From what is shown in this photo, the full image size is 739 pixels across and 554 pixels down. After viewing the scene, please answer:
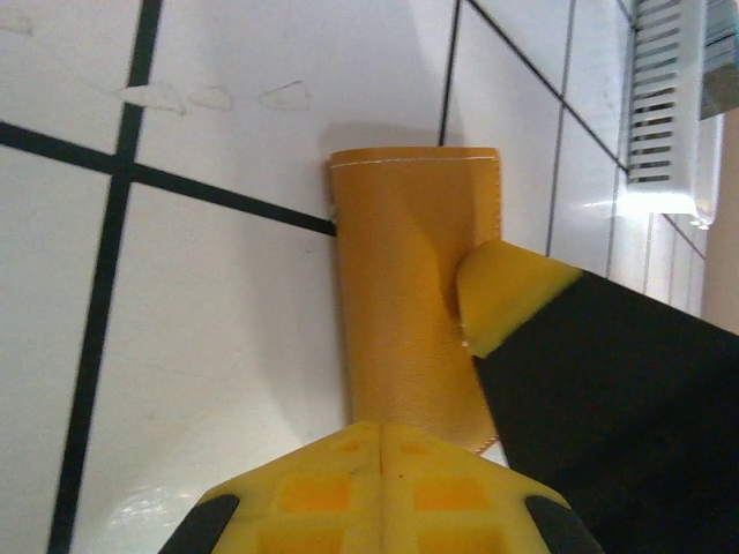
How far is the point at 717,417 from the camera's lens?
9.3 cm

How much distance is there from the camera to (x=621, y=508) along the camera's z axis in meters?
0.10

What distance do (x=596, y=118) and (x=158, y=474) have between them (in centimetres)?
29.0

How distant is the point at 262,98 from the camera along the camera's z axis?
0.357 feet

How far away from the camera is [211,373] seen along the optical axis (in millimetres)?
103

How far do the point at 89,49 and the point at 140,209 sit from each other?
3.0 centimetres

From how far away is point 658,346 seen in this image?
0.322 feet

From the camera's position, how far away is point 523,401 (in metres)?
0.11

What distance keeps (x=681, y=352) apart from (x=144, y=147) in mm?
119

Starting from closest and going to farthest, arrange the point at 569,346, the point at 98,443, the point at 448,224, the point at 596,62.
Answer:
the point at 98,443
the point at 569,346
the point at 448,224
the point at 596,62

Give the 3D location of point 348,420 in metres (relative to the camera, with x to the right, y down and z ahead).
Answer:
(-0.006, 0.042, 0.135)

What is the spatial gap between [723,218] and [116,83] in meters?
0.74

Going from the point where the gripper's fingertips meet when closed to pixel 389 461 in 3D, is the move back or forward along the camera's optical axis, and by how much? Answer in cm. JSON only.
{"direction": "back", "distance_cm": 2.0}

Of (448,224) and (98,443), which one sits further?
(448,224)

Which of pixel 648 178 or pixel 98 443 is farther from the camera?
pixel 648 178

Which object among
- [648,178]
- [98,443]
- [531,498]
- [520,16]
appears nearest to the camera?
[531,498]

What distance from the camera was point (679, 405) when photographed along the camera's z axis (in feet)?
0.32

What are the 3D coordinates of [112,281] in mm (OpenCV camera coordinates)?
(-49, 0, 87)

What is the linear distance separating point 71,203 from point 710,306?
2.414 feet

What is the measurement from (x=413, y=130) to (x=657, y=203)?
25.5 centimetres

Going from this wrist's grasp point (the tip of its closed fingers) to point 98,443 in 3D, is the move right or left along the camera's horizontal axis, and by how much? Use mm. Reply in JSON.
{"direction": "left", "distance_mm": 53}

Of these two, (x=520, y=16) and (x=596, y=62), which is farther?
(x=596, y=62)

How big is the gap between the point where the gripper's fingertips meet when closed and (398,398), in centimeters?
3.8

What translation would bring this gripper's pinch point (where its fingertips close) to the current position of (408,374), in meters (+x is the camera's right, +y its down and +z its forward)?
(0.010, -0.007, 0.038)

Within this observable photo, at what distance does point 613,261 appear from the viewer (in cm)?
31.1

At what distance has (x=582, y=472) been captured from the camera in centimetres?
10.4

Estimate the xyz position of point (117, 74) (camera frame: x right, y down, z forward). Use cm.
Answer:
(-4.8, -3.9, 8.6)
